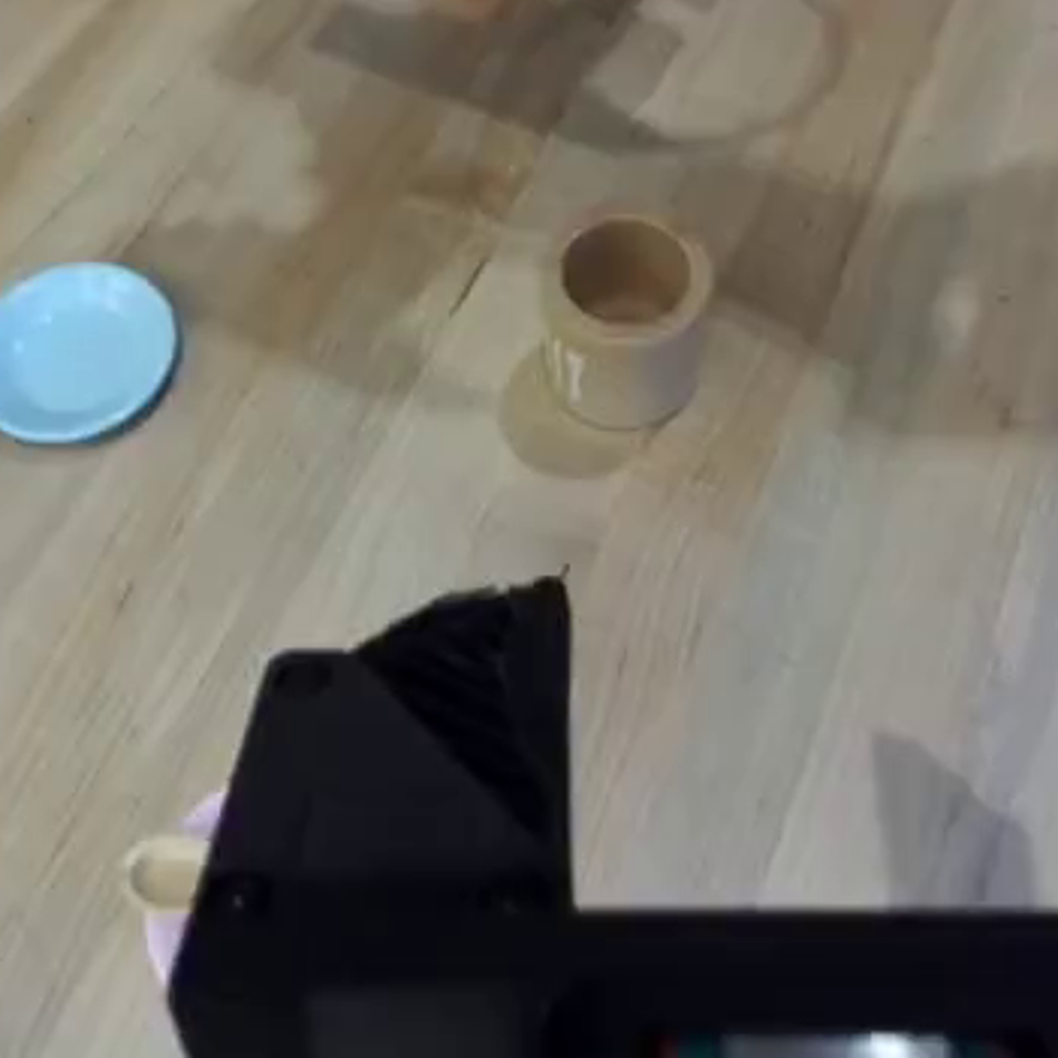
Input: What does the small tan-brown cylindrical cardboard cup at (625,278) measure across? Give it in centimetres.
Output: 5.1
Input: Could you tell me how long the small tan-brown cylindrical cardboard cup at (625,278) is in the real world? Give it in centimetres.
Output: 7.5
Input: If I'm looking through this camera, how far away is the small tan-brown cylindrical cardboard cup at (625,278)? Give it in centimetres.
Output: 39.1
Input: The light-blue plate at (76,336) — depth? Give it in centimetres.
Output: 42.5
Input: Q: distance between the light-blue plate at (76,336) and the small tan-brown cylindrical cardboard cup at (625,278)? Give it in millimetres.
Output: 214
